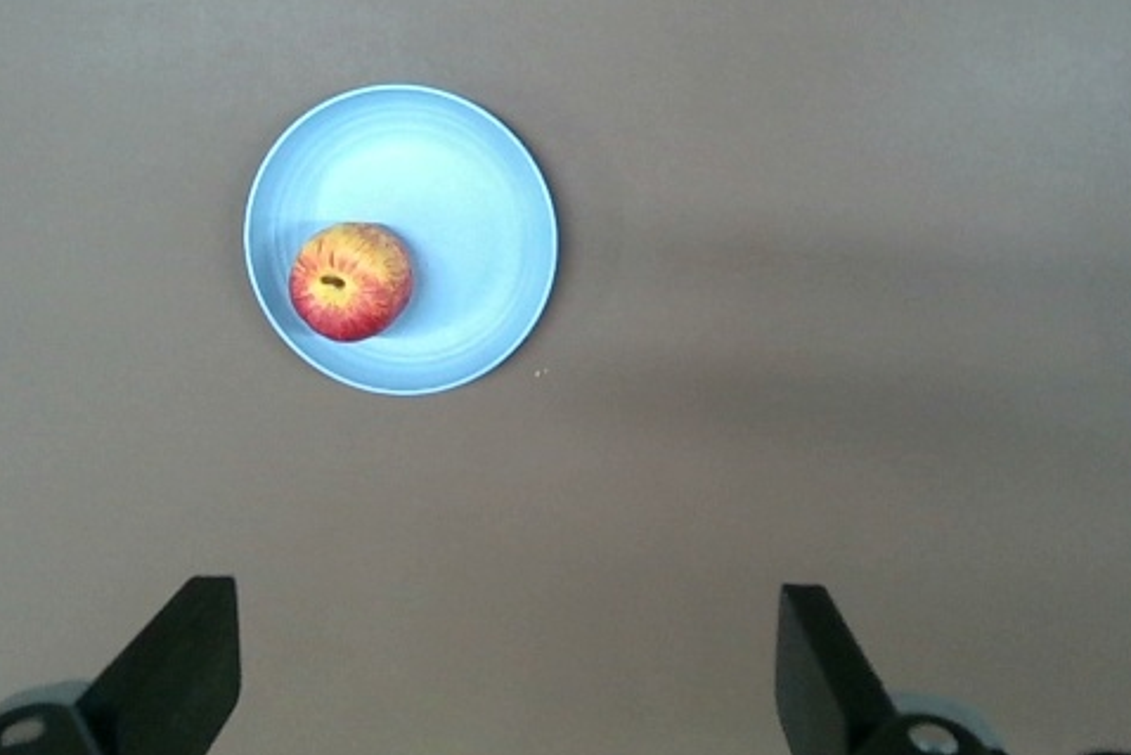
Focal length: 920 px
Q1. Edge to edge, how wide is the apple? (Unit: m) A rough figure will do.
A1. roughly 0.07 metres

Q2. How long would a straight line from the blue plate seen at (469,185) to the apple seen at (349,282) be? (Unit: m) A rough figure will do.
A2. roughly 0.10 metres

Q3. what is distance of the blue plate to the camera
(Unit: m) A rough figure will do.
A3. roughly 0.60 metres

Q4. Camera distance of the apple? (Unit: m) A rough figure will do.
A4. roughly 0.55 metres

